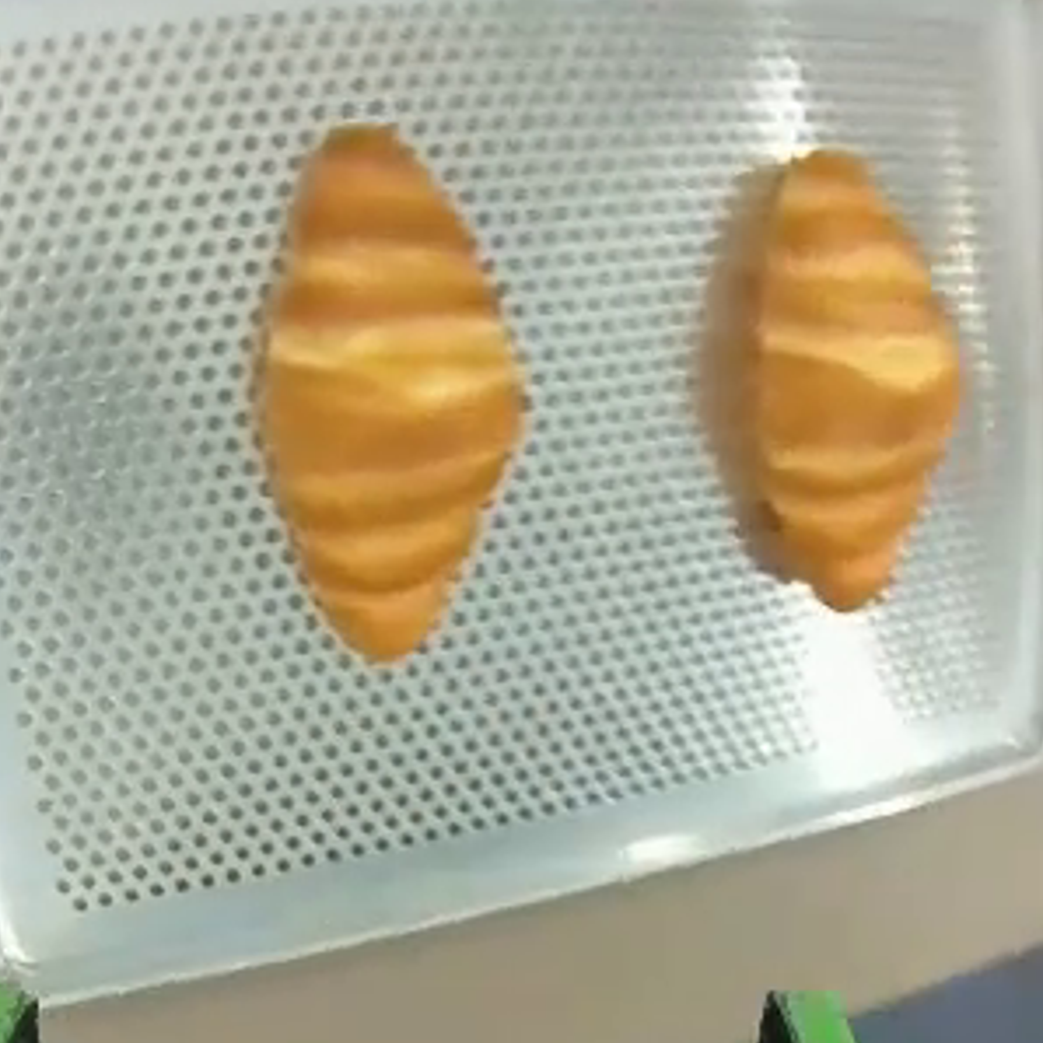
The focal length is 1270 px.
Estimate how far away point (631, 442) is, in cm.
38.7
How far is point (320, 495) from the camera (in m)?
0.33
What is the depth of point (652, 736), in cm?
41.8
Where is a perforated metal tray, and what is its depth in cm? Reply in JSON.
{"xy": [183, 785], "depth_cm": 38.0}
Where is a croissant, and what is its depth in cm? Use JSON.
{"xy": [386, 365], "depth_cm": 31.4}
